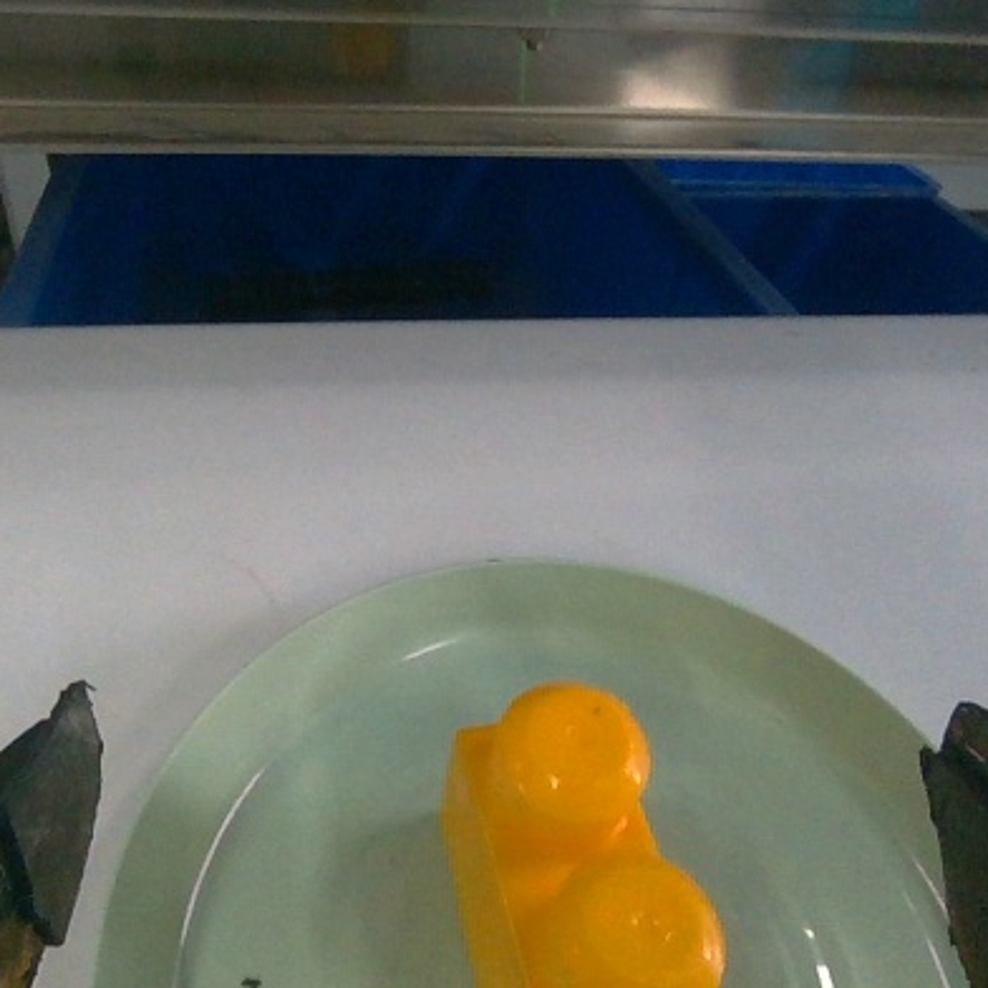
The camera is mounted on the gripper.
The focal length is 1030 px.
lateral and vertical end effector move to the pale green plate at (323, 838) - Left: 3.0 cm, down: 9.1 cm.
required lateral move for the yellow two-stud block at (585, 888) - Right.
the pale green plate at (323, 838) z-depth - 21.2 cm.
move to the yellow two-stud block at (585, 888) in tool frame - Right: 1.5 cm, down: 5.5 cm, forward: 3.2 cm.
